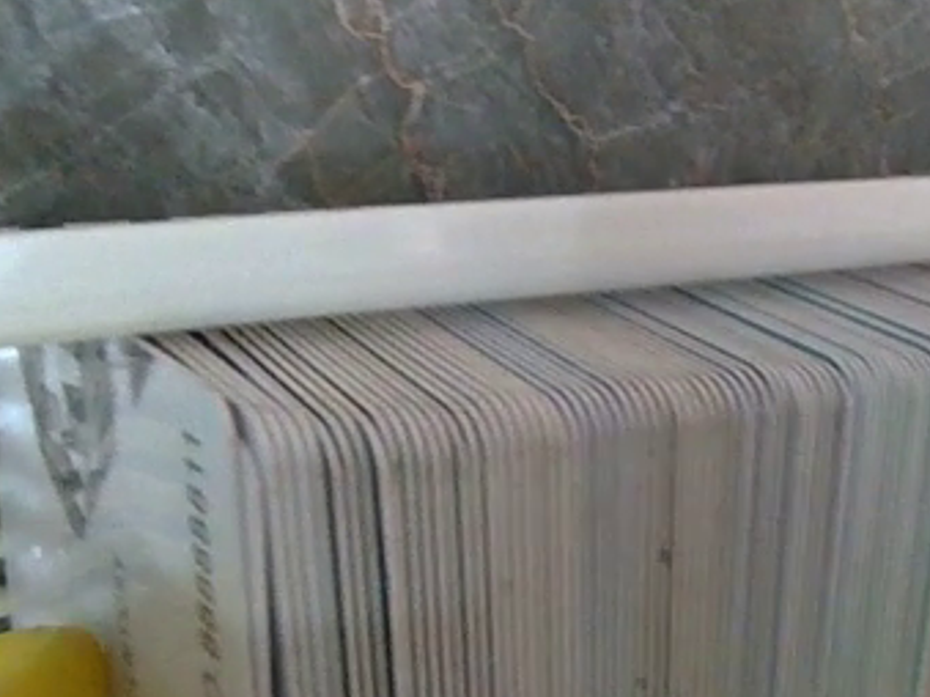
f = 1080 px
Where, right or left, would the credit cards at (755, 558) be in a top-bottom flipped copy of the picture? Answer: right
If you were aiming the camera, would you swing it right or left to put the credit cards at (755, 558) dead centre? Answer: right
